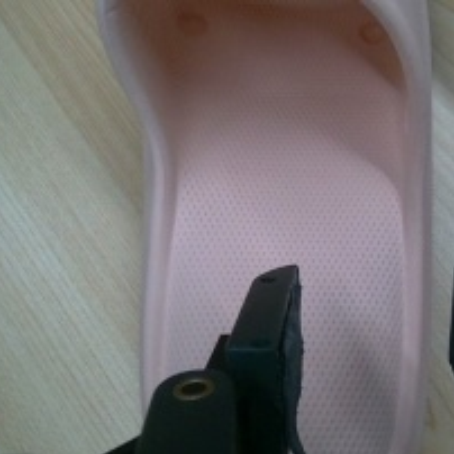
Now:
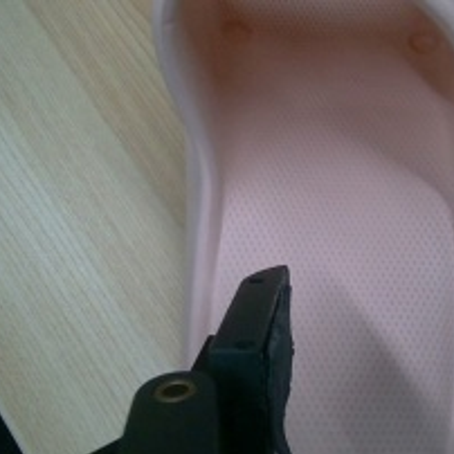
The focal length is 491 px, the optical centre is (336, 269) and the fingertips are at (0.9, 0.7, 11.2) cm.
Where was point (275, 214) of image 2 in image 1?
[230, 200]
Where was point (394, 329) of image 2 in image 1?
[347, 313]
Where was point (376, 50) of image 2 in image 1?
[327, 42]
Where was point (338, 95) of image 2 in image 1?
[290, 85]
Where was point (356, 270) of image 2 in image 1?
[310, 255]
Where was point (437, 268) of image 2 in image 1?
[387, 253]
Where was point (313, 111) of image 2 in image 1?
[266, 100]
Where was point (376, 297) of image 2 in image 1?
[329, 283]
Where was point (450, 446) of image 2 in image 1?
[398, 418]
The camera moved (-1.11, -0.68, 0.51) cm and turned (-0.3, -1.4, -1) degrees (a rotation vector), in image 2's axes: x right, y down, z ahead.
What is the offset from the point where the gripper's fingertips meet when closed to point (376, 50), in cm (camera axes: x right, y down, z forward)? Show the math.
Same point in image 1: (327, 42)
Lens distortion: small
Corrected for the turn = (327, 42) rotated by (0.3, 1.4, 1) degrees = (343, 39)
Shift in x = 343 - 376 = -33 px
Pixels from centre = 343 - 336 = 7 px
Depth = (focal length × move right - pixels from centre × move ahead) / shift = (491 × (-1.11) - 7 × 0.51) / (-33) = (-545.01 - 3.57) / (-33) = -548.58 / (-33) = 16.6 cm
Right of the camera = (x - centre x) × depth / focal length = (376 - 336) × 16.6 / 491 = 1.4 cm
Down from the camera = (y - centre y) × depth / focal length = (50 - 269) × 16.6 / 491 = -7.4 cm
Offset = (right, down, depth) - fingertips = (1.4, -7.4, 16.6) - (0.9, 0.7, 11.2) = (0.5, -8.1, 5.4) cm
If I closed now, would that point be between the fingertips? no
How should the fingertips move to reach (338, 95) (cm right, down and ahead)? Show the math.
Same point in image 1: (290, 85)
Lens distortion: small
Corrected for the turn = (290, 85) rotated by (0.3, 1.4, 1) degrees = (305, 82)
Shift in x = 305 - 338 = -33 px
Pixels from centre = 305 - 336 = -31 px
Depth = (focal length × move right - pixels from centre × move ahead) / shift = (491 × (-1.11) - (-31) × 0.51) / (-33) = (-545.01 - (-15.81)) / (-33) = -529.2 / (-33) = 16.0 cm
Right of the camera = (x - centre x) × depth / focal length = (338 - 336) × 16.0 / 491 = 0.1 cm
Down from the camera = (y - centre y) × depth / focal length = (95 - 269) × 16.0 / 491 = -5.7 cm
Offset = (right, down, depth) - fingertips = (0.1, -5.7, 16.0) - (0.9, 0.7, 11.2) = (-0.8, -6.4, 4.8) cm
If I closed now, would that point be between the fingertips? no
